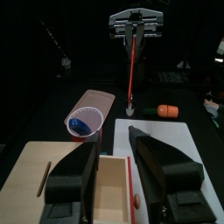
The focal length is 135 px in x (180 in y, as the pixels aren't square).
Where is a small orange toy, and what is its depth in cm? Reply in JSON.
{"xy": [166, 110], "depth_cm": 53.2}
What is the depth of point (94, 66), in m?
0.914
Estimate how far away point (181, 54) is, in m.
0.837
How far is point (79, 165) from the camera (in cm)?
8.0
